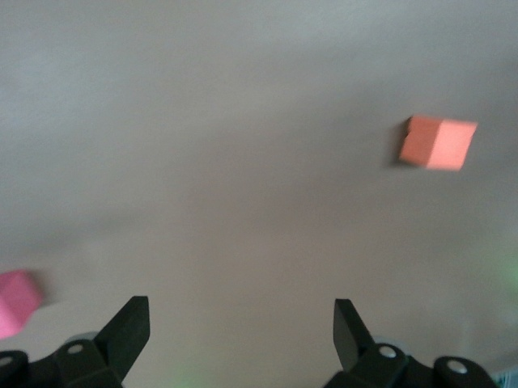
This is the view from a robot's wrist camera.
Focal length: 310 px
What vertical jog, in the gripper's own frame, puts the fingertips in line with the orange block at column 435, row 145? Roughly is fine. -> up: 11cm
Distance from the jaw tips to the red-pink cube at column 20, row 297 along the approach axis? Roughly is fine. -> around 24cm
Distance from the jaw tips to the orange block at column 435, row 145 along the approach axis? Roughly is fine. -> around 26cm
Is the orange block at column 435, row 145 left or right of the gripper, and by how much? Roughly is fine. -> right: 24cm
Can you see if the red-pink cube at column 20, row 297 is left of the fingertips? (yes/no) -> yes
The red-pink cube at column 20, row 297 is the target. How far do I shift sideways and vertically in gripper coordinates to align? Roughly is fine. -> left: 31cm / down: 9cm
